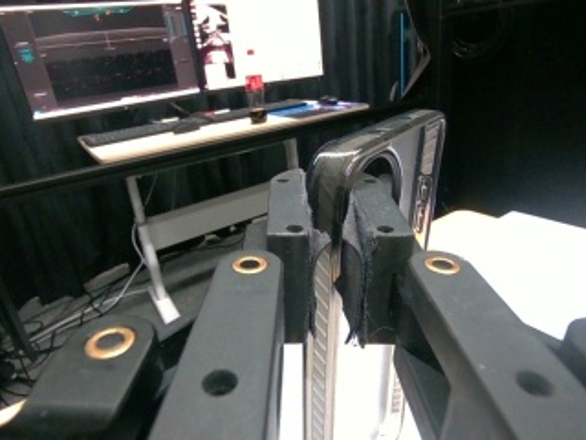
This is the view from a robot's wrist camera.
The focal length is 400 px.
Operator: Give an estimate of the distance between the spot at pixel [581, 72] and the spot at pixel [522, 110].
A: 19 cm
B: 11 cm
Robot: A: 19 cm
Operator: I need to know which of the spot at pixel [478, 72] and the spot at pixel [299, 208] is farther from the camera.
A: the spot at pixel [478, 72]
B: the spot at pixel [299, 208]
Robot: A: the spot at pixel [478, 72]
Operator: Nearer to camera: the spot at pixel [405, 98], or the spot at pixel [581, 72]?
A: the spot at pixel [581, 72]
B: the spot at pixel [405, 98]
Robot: A: the spot at pixel [581, 72]
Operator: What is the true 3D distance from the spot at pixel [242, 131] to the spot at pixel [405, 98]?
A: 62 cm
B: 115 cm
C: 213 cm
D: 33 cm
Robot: A: 62 cm
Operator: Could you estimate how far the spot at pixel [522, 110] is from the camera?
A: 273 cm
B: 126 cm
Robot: B: 126 cm
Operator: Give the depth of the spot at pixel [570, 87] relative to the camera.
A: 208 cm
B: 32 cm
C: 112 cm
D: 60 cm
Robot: C: 112 cm
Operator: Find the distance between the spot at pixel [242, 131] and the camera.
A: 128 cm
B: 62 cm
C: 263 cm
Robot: A: 128 cm
